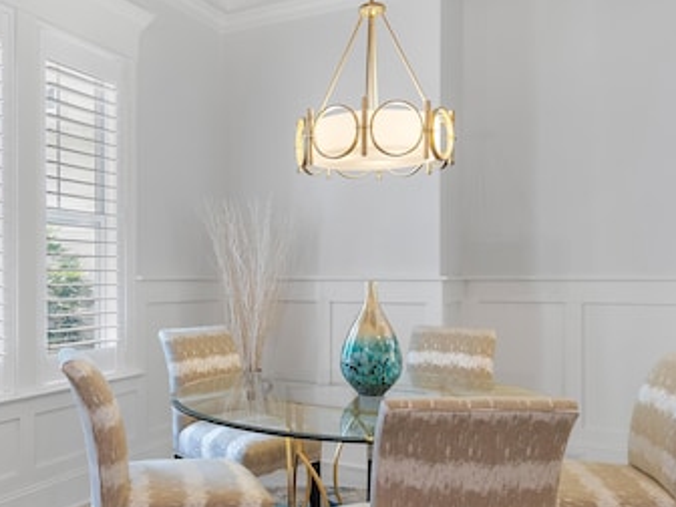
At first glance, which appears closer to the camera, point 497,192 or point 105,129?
point 105,129

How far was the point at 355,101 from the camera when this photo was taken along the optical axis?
4.46 metres

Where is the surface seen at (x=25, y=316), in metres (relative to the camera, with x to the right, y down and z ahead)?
(-1.47, 0.30, 3.08)

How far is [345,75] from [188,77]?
99 centimetres

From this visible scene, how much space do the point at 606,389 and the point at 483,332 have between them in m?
1.44

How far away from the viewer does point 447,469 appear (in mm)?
1549

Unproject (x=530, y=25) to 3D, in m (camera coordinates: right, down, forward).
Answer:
(1.13, -1.38, 4.57)

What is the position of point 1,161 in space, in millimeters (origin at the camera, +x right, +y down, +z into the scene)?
(-1515, -416, 2975)

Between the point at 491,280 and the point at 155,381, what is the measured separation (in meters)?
2.18

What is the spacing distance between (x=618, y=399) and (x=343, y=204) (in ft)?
6.45

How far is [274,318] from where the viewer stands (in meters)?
4.49

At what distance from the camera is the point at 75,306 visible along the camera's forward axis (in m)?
3.46

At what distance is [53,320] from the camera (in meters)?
3.30

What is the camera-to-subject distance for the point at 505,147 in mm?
4592

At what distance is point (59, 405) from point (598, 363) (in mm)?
3081

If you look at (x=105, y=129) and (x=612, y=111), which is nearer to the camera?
(x=105, y=129)

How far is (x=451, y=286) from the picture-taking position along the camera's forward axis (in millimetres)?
4357

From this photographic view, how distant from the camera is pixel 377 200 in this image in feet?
14.3

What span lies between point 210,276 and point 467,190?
174cm

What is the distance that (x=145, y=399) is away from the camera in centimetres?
393
